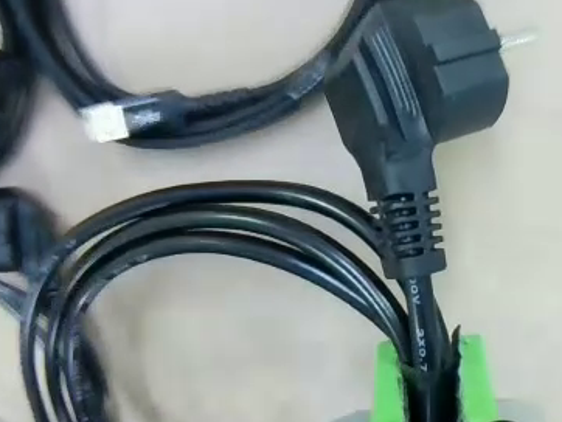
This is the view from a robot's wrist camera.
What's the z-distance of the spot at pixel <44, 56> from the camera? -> approximately 21 centimeters
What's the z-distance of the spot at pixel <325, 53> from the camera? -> approximately 18 centimeters
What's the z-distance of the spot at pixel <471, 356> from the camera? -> approximately 13 centimeters
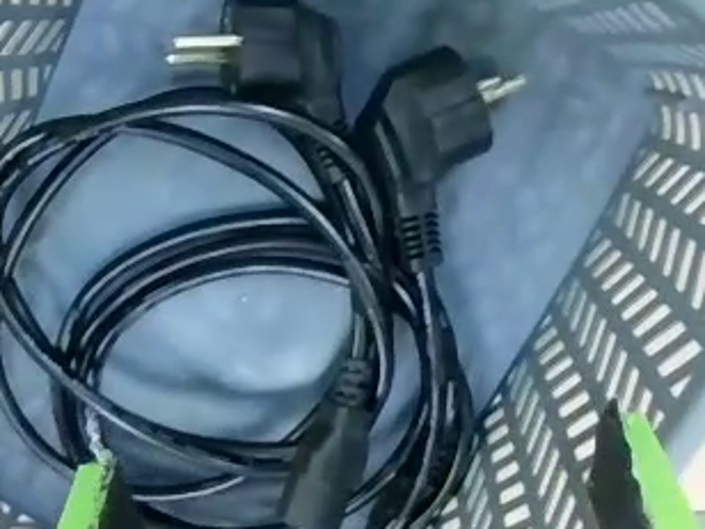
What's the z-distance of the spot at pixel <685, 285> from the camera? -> approximately 21 centimeters
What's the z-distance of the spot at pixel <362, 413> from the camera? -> approximately 27 centimeters
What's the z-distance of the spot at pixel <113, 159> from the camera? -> approximately 29 centimeters
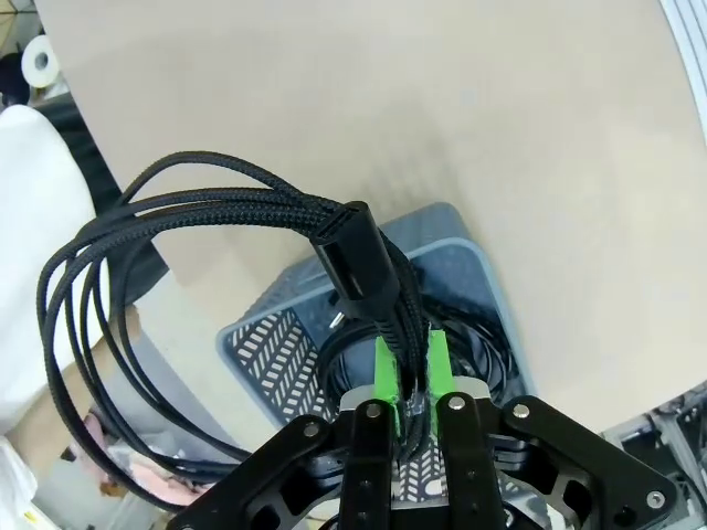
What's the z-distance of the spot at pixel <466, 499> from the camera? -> approximately 7 centimeters
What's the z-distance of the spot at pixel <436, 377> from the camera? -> approximately 12 centimeters
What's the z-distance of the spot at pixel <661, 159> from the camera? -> approximately 30 centimeters
